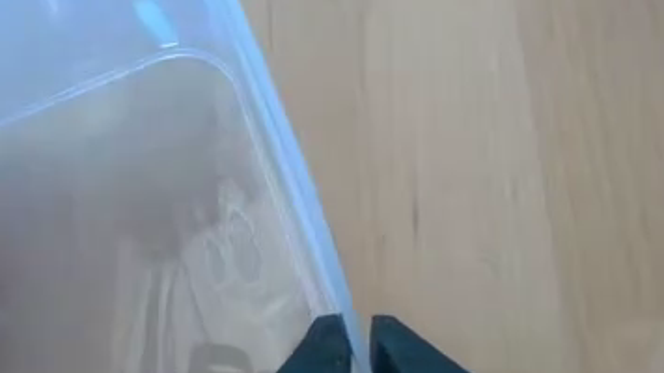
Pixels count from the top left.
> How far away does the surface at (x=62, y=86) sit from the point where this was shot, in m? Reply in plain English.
The depth is 0.188 metres.
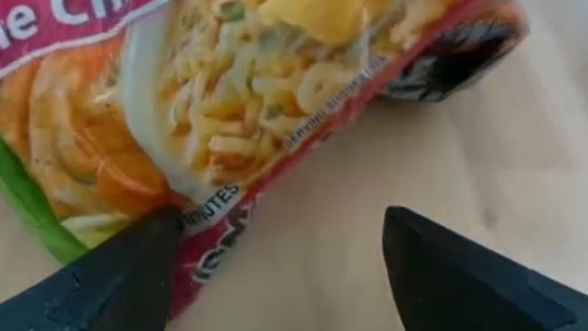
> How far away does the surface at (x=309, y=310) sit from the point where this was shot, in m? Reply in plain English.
The depth is 0.118 metres.
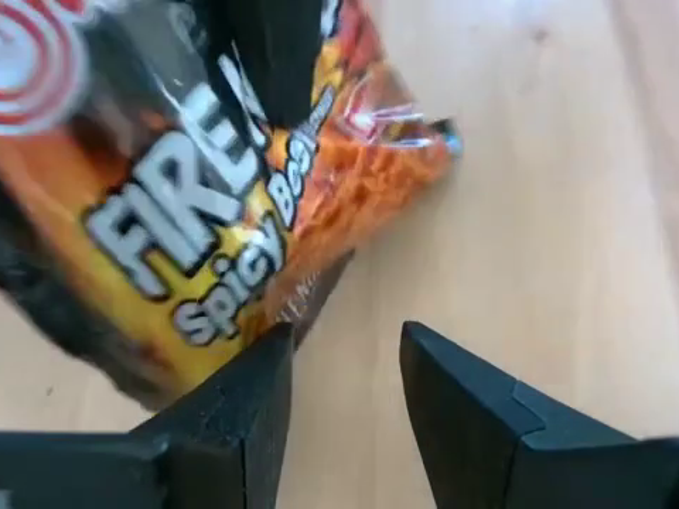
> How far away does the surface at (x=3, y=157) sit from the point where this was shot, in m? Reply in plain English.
The depth is 0.066 metres.
